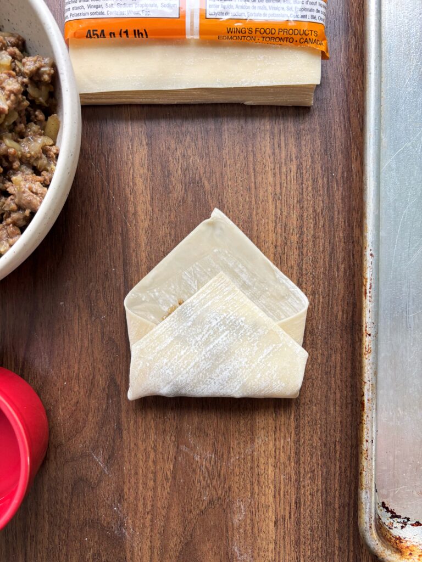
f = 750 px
Query: How far does the folded spring roll wrapper near (x=188, y=281) lie from the point of view of this shot?
Result: Approx. 51.0cm.
Query: How far does the spot at pixel (x=155, y=78) lie from the point of view of this shot?
Result: Approx. 49.6cm.
Query: How far does the spot at pixel (x=233, y=404) lie from the point of view of this shot?
Result: Approx. 51.3cm.
Query: How far does the spot at pixel (x=351, y=384) lie from the point of view of this shot?
Result: Approx. 51.0cm.
